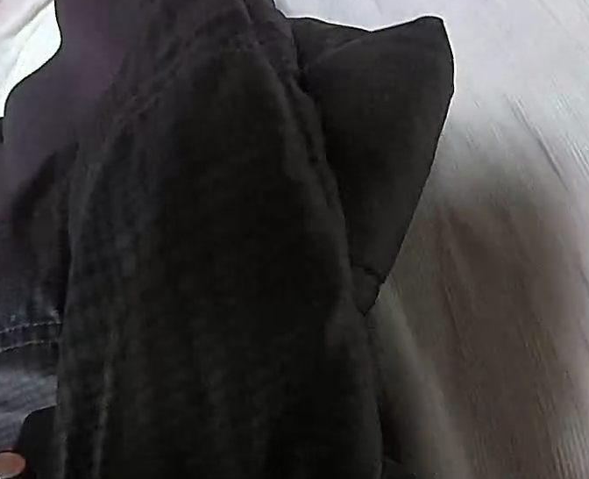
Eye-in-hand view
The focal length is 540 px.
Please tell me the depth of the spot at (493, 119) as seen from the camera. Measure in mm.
150 mm.
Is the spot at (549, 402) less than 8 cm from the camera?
No.
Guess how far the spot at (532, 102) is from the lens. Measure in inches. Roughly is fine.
6 in.
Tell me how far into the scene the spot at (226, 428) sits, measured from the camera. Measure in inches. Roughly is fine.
3 in.
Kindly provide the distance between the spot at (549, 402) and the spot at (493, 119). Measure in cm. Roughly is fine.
8 cm.
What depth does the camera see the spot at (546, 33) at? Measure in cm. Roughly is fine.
14 cm.
